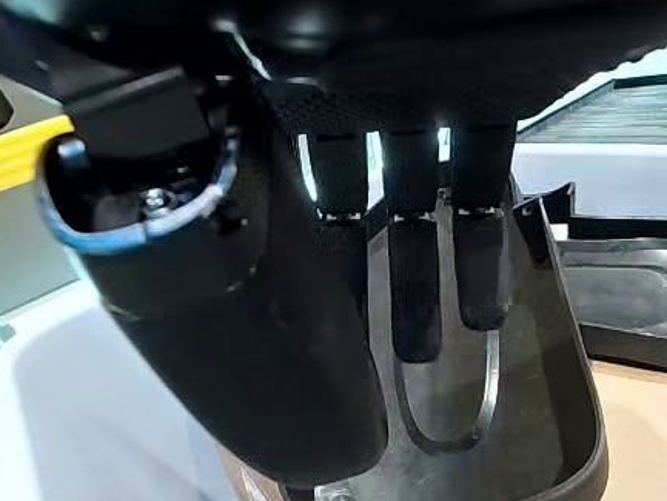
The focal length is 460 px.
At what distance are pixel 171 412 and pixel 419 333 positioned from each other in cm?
25.1

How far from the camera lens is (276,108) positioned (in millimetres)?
75

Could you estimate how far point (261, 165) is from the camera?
58 mm

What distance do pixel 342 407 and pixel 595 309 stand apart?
0.270 m

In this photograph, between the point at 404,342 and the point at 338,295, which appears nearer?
the point at 338,295

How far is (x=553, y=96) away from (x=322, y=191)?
0.063m

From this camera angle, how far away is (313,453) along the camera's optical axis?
7.3 cm

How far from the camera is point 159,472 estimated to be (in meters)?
0.312

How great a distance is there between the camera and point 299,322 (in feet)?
0.208

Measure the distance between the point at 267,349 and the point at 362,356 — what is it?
0.065 ft

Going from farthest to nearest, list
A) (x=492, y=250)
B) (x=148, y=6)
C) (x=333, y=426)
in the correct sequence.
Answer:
(x=492, y=250), (x=333, y=426), (x=148, y=6)

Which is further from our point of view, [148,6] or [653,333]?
[653,333]

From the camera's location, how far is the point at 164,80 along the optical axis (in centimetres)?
5.3

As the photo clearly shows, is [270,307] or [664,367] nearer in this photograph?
[270,307]

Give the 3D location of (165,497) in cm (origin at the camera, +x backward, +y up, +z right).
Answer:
(-30.6, -16.5, -11.2)

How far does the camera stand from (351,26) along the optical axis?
54mm

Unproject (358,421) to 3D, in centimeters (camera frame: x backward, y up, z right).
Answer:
(-7.5, -2.9, 0.4)

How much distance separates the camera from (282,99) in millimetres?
73

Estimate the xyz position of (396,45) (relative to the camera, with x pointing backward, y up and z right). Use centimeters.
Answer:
(-5.6, 2.3, 0.7)

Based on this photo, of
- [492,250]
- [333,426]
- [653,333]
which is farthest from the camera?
[653,333]

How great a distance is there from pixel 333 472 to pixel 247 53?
0.065 metres

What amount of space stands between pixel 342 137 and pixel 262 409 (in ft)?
0.216

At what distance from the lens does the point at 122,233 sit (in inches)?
2.11
